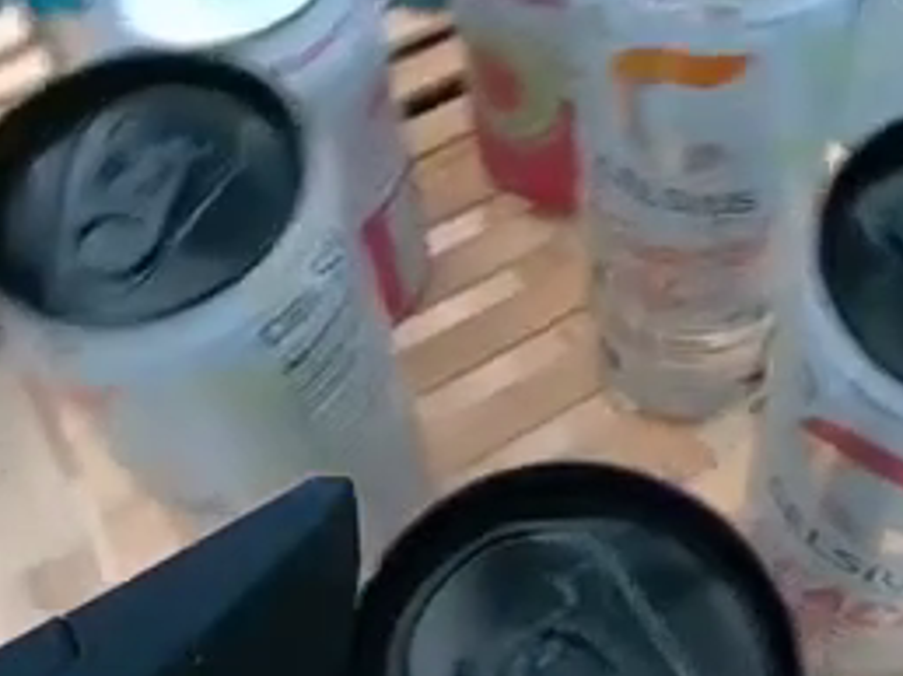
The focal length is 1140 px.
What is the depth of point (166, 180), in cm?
17.0
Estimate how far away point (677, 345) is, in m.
0.285
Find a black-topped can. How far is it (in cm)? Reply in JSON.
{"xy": [152, 222], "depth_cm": 16.6}
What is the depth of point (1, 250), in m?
0.164
